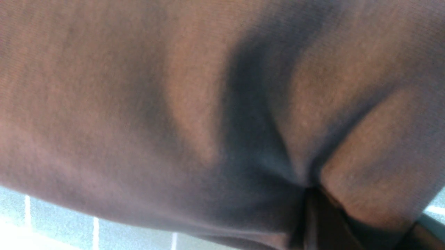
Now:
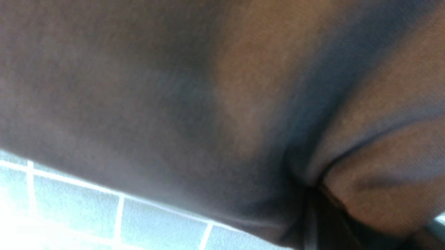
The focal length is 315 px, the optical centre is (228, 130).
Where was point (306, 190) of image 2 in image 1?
on the gripper
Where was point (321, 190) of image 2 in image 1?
on the gripper
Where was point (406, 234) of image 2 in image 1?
on the gripper
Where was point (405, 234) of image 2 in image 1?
on the gripper
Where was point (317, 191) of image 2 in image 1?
on the gripper
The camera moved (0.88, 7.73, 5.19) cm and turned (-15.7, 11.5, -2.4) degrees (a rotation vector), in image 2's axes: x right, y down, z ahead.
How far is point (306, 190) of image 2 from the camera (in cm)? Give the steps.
Match in image 1: it moves with the camera, so can't triangulate
Depth by eye ≈ 10.4 cm
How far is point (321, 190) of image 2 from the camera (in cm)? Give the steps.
Match in image 1: it moves with the camera, so can't triangulate
Depth by eye ≈ 10.4 cm
